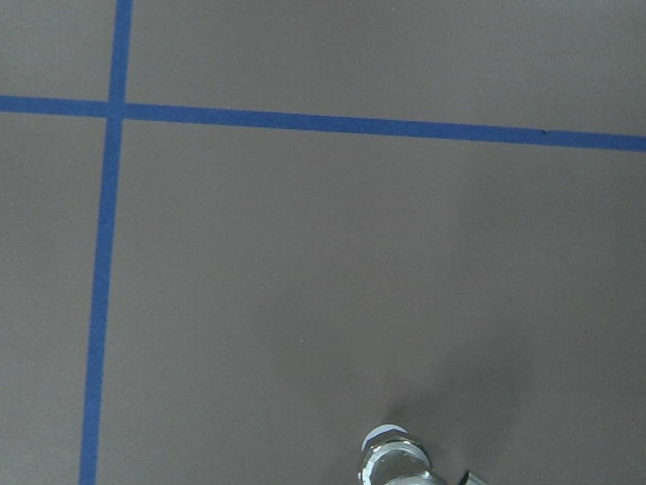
camera to the spot at pixel 480,164 distance pls
[mm] Roughly is fine.
Depth: 307 millimeters.
i need the depth for the spot at pixel 327,422
[mm] Roughly is fine.
About 304 millimeters from the camera.
What's the camera's distance to the spot at pixel 265,352 in mm? Roughly is fine.
Roughly 304 millimeters.
Is the separation between the spot at pixel 584,149 and the camera under 200 millimeters? Reply YES or NO.
NO
